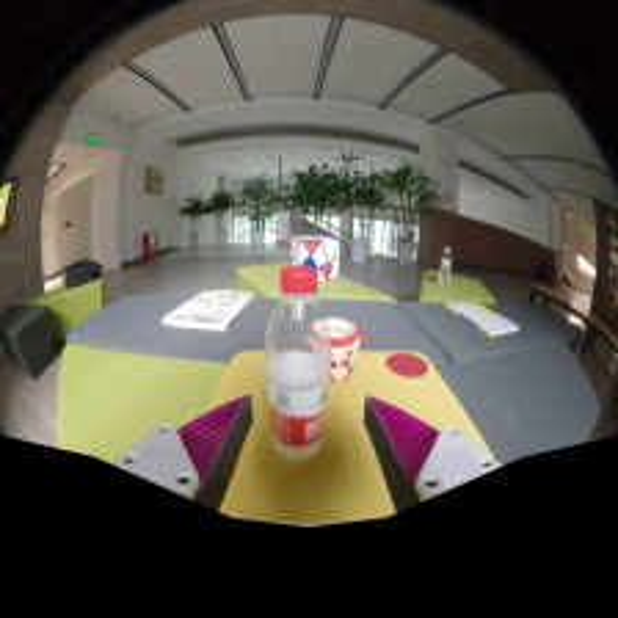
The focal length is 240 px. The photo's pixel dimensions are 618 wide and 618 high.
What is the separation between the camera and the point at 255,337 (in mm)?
649

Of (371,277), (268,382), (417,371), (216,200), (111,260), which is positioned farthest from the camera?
(216,200)

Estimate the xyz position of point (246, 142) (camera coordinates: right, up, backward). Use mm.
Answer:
(-1598, 4245, -4934)

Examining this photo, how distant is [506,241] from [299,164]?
650.6cm

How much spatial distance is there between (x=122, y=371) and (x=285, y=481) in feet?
1.540

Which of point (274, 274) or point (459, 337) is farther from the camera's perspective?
point (274, 274)

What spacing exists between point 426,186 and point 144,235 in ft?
18.831

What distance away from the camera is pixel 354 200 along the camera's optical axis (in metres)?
3.780

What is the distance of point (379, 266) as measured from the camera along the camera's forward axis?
3.903 meters

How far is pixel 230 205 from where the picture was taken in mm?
5585

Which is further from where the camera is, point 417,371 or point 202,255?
point 202,255

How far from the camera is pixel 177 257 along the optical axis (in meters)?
4.495

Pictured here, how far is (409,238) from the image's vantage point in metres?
4.263

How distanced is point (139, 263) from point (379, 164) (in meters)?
7.091

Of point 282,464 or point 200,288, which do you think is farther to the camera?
point 200,288

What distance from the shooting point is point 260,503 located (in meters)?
0.194

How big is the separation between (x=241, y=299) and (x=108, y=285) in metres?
3.276

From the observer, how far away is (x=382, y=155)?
5.625 metres

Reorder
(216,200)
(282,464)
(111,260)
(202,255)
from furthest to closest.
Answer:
(216,200)
(202,255)
(111,260)
(282,464)

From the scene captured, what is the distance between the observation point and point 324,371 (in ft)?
0.725

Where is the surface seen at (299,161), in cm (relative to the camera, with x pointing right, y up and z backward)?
(-31.8, 461.5, -658.8)

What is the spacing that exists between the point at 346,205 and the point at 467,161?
4.247m

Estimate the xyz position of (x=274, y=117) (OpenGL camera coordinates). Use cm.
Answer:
(-71.6, 391.3, -373.2)
